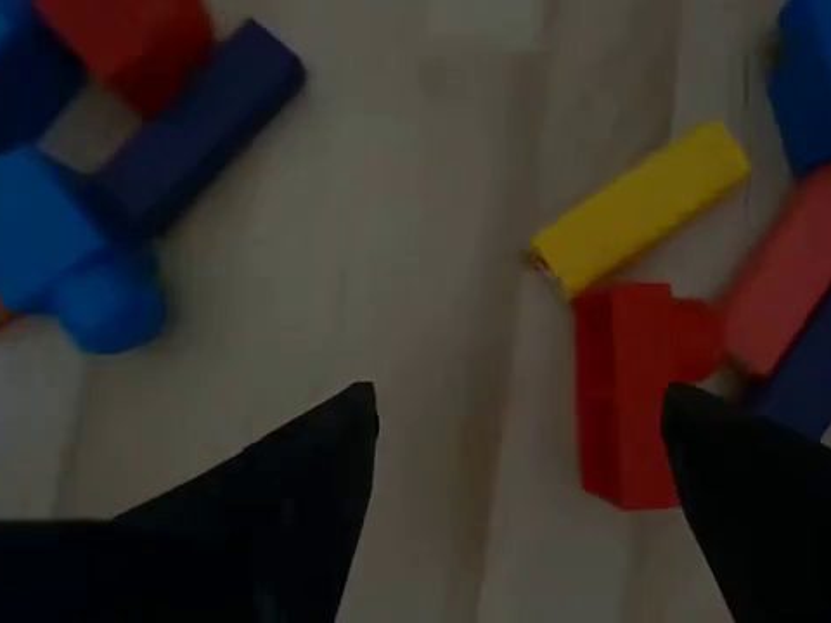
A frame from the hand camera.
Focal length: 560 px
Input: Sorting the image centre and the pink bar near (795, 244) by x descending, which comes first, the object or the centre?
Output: the object
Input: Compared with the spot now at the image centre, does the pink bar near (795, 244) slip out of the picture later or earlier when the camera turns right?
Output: later
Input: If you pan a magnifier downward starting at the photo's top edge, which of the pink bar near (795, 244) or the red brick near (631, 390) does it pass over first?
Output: the pink bar
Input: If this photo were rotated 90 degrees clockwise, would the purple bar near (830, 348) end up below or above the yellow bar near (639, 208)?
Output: below
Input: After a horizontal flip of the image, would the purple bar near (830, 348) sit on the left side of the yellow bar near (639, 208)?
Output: yes
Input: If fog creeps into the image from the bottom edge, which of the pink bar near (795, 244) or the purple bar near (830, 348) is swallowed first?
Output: the purple bar
